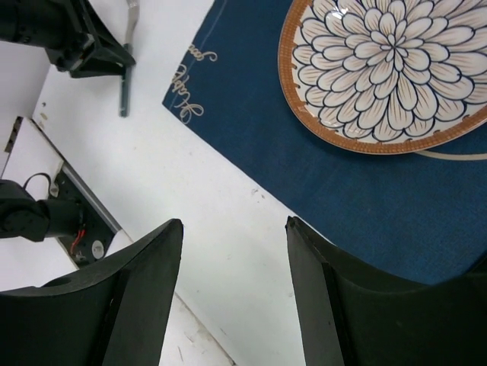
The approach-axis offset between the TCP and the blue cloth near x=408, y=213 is 6.8 cm.
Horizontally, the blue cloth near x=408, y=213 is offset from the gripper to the right.
